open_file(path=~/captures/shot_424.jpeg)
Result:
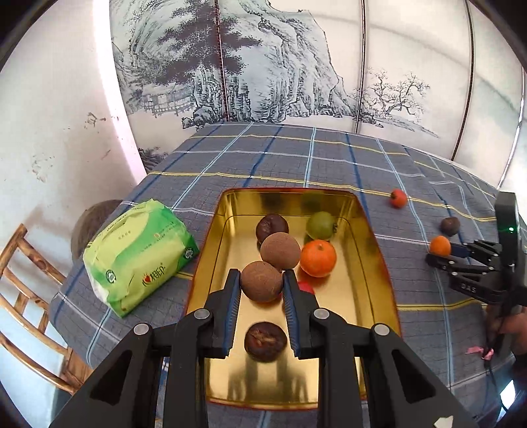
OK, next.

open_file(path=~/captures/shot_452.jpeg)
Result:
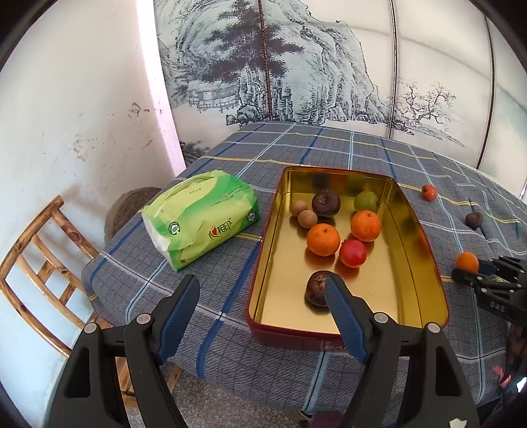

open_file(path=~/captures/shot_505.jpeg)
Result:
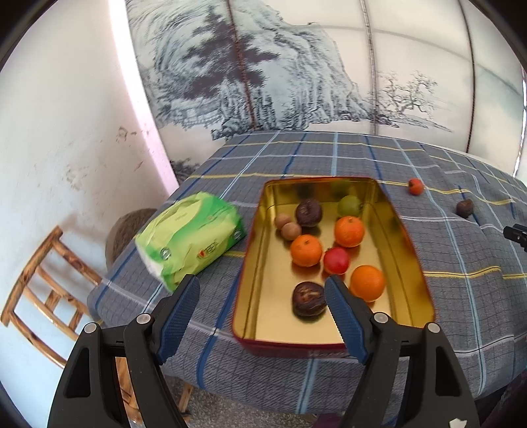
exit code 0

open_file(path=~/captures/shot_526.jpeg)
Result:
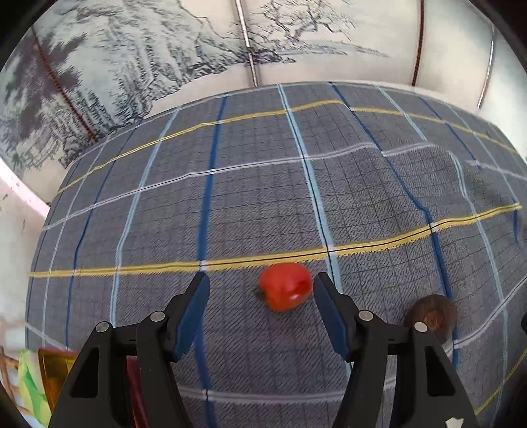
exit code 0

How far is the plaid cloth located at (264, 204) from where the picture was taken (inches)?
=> It's roughly 7.0 inches from the lens.
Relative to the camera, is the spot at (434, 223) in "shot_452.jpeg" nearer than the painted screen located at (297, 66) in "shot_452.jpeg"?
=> Yes.
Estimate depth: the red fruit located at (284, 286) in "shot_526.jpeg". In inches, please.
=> The red fruit located at (284, 286) in "shot_526.jpeg" sits about 4.3 inches away.
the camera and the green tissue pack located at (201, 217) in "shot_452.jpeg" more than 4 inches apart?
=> Yes.
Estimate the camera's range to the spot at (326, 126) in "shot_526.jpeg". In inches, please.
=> The camera is 8.8 inches from the spot at (326, 126) in "shot_526.jpeg".
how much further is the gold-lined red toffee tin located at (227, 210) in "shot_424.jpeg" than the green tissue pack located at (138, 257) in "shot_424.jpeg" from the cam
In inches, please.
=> Roughly 3.4 inches farther from the camera.
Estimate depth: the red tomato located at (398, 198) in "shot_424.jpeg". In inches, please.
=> The camera is 11.1 inches from the red tomato located at (398, 198) in "shot_424.jpeg".
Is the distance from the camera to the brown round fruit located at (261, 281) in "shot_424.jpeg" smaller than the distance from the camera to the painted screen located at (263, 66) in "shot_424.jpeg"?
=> Yes.
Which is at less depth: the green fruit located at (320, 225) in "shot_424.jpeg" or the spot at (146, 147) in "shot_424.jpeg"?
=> the green fruit located at (320, 225) in "shot_424.jpeg"
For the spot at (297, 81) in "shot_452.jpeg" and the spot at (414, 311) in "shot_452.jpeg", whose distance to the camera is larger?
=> I think the spot at (297, 81) in "shot_452.jpeg".
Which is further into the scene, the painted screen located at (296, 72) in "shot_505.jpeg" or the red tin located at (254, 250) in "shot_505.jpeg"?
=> The painted screen is farther.
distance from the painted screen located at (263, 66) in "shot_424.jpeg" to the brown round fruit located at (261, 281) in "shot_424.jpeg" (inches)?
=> Estimated: 28.1 inches.
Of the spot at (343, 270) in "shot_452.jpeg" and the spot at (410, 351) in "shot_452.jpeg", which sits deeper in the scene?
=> It would be the spot at (343, 270) in "shot_452.jpeg".
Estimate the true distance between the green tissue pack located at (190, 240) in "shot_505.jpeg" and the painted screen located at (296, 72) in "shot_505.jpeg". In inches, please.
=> It comes to 27.9 inches.
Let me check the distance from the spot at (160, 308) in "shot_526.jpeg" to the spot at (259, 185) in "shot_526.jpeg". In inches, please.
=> Close to 5.6 inches.
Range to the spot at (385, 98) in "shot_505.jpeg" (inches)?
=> Its depth is about 22.2 inches.
